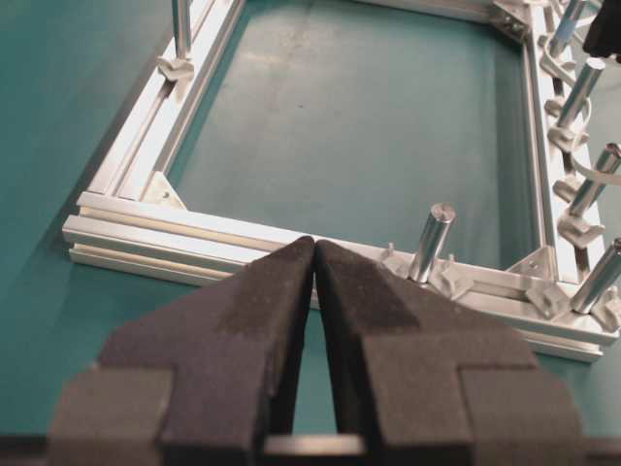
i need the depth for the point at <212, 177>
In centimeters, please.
41.2 centimeters
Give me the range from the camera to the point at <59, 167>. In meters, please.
0.405 meters
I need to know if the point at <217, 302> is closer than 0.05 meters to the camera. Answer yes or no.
no
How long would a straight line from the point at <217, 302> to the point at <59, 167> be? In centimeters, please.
34.7 centimeters
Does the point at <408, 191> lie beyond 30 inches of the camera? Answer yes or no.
no
